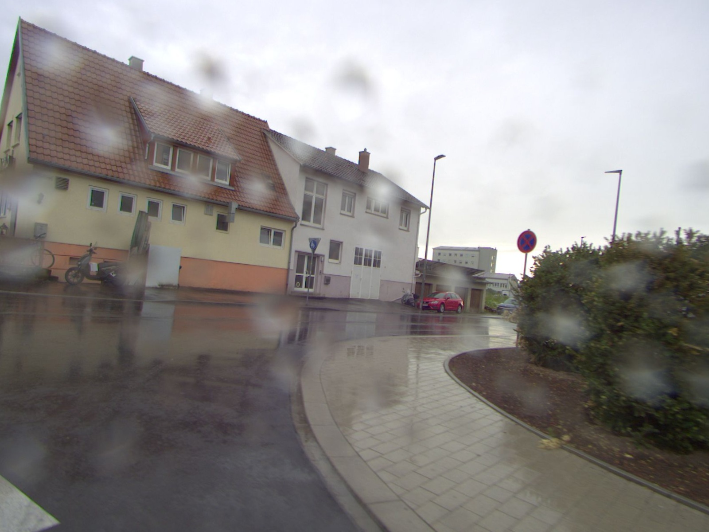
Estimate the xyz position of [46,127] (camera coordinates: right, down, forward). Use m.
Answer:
(-11.16, -4.82, 15.67)

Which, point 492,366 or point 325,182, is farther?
point 325,182

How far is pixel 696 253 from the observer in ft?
15.8

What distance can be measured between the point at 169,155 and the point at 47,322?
797cm

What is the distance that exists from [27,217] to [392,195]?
64.7 feet

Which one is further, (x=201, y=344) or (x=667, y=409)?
(x=201, y=344)

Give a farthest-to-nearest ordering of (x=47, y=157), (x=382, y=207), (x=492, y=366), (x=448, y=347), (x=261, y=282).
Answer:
(x=382, y=207) → (x=261, y=282) → (x=47, y=157) → (x=448, y=347) → (x=492, y=366)

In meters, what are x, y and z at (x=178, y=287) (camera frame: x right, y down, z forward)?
(-7.14, 0.82, 17.48)

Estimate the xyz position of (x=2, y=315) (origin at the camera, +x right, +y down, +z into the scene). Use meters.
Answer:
(-11.12, 1.52, 13.46)

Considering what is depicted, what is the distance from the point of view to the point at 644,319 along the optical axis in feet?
15.7

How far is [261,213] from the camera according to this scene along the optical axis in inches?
846

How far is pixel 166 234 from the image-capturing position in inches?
719

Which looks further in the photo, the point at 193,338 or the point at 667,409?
the point at 193,338

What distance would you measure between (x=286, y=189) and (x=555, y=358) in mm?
17952

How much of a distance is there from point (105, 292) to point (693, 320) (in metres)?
14.8

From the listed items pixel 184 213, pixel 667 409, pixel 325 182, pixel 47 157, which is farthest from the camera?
pixel 325 182

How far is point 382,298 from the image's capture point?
29488 mm

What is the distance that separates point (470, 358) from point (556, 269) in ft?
8.33

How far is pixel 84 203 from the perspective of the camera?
15.9 m

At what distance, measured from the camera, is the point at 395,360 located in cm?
842

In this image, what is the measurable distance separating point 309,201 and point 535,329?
55.8 feet

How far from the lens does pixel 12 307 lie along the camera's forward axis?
44.6 ft

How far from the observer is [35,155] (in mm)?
14515
